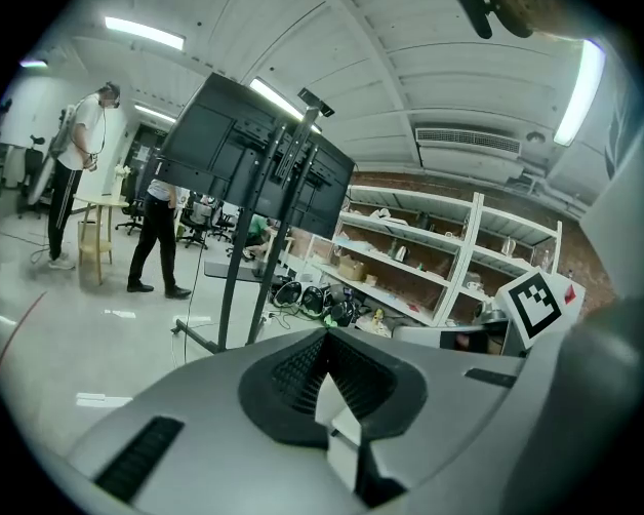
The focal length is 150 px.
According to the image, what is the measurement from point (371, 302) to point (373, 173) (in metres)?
2.32

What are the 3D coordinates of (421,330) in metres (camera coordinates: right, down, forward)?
(0.107, 0.079, 0.141)

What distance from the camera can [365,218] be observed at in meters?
1.94

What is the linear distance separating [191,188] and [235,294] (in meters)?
1.46

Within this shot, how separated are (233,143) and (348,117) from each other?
2112 millimetres

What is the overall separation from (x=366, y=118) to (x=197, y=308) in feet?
10.24

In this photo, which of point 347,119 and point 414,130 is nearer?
point 414,130

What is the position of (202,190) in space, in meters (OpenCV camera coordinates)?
(-0.576, -0.322, 0.608)

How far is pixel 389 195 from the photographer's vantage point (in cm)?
191.2

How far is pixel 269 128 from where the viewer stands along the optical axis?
650 millimetres

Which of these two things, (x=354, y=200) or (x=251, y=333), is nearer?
(x=251, y=333)

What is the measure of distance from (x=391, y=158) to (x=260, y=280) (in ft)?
9.87

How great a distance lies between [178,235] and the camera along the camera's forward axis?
2.49 meters

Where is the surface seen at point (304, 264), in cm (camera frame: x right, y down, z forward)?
(-29.2, 10.9, 251.9)

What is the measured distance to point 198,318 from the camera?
109.6 centimetres

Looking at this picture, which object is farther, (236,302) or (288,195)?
(236,302)

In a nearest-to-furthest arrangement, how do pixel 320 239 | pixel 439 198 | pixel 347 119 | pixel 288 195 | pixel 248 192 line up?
pixel 248 192 < pixel 288 195 < pixel 439 198 < pixel 347 119 < pixel 320 239

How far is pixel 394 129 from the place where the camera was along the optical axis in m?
1.75

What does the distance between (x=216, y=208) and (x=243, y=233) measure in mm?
2831

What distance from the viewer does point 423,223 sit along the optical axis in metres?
1.54

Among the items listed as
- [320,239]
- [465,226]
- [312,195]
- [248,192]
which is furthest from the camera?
[320,239]

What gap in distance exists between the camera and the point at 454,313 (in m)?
1.59

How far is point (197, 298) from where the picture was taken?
4.421 feet
